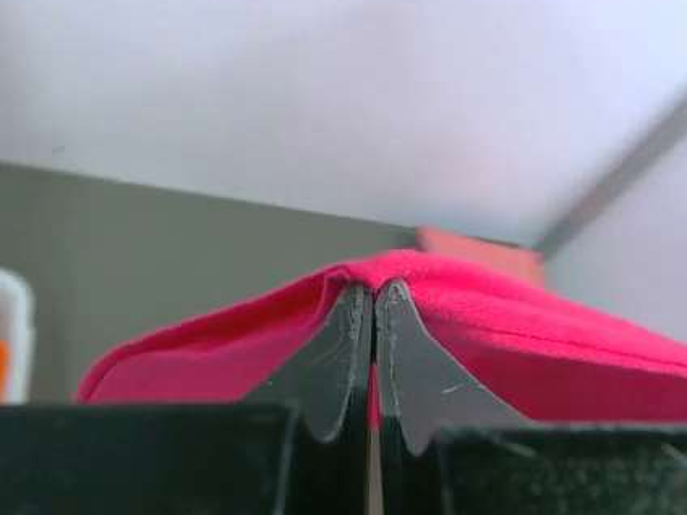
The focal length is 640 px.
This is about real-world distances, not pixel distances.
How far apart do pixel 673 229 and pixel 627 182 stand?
118mm

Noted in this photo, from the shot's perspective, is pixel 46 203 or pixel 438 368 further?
pixel 46 203

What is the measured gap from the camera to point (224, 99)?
2.596 ft

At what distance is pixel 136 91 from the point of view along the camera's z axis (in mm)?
756

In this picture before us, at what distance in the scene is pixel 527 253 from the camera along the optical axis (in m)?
1.118

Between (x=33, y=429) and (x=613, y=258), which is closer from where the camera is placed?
(x=33, y=429)

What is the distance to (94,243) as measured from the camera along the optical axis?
31.18 inches

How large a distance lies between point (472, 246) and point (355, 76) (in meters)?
0.386

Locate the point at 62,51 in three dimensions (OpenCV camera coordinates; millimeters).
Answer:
(-310, -228, 693)

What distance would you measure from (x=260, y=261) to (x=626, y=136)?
62.3cm

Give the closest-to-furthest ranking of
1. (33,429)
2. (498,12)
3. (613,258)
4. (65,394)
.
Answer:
(33,429), (65,394), (498,12), (613,258)

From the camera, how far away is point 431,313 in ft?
0.556

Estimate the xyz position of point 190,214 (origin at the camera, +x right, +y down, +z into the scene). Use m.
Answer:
(-0.212, -0.061, 0.888)

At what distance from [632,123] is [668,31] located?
0.178 metres

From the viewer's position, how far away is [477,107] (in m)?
0.885

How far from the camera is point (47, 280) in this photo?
73.7 centimetres

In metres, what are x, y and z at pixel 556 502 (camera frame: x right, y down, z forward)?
(0.010, 0.012, 0.031)

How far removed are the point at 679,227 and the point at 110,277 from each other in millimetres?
840

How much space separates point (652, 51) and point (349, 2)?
45.9 cm

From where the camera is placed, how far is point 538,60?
0.832 metres

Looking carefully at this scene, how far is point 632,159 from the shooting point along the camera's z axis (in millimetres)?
1036

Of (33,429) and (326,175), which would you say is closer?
(33,429)

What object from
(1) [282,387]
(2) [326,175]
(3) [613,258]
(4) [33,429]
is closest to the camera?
(4) [33,429]
